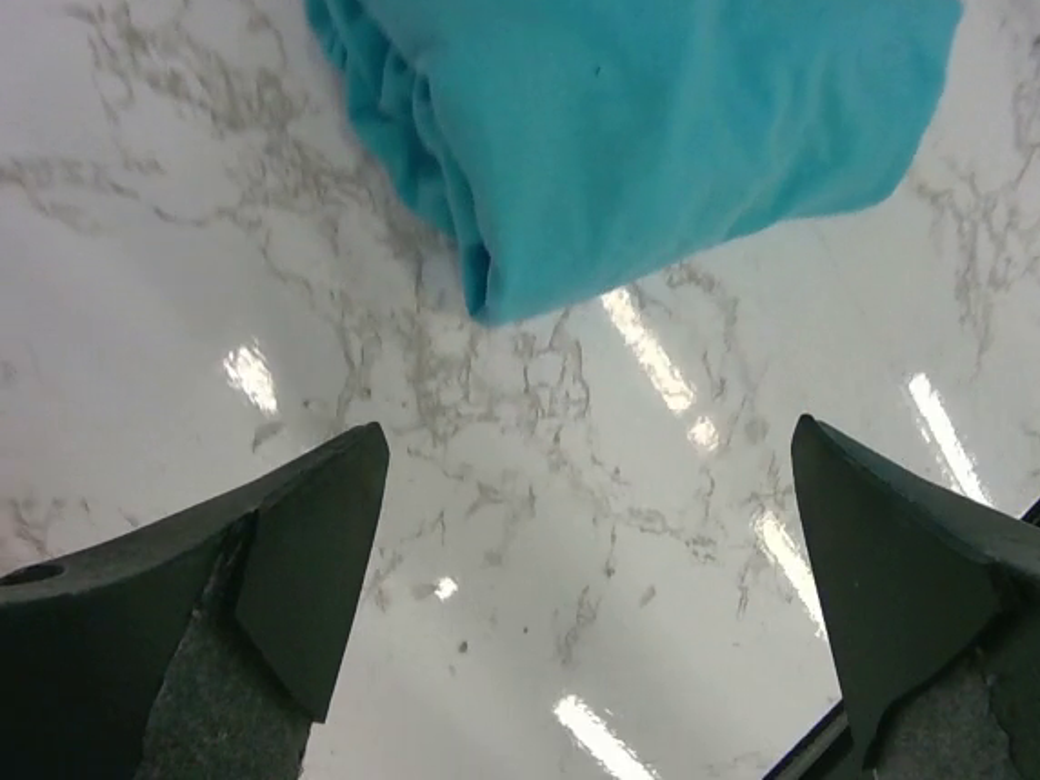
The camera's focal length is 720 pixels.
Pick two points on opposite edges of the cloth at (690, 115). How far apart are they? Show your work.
Physical size ~ 21.6 cm
Opposite edges: (350, 115), (930, 115)
Size in the image = 930 - 350 = 580 px
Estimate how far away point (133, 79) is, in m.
0.23
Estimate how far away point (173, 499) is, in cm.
25.6
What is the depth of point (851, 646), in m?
0.12
